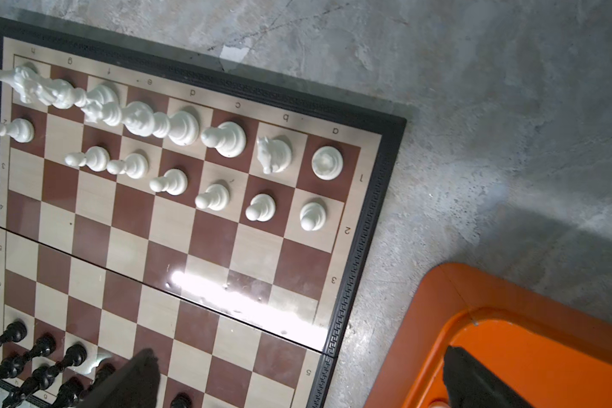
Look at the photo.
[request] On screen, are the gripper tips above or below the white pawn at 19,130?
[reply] below
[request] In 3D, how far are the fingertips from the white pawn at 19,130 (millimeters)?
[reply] 242 millimeters
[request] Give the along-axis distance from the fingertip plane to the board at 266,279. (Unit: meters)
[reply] 0.085 meters
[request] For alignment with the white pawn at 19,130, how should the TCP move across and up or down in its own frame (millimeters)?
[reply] 193 millimeters left and 38 millimeters up
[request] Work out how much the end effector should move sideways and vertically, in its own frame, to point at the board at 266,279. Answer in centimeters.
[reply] 1.9 centimeters left and 4.1 centimeters down
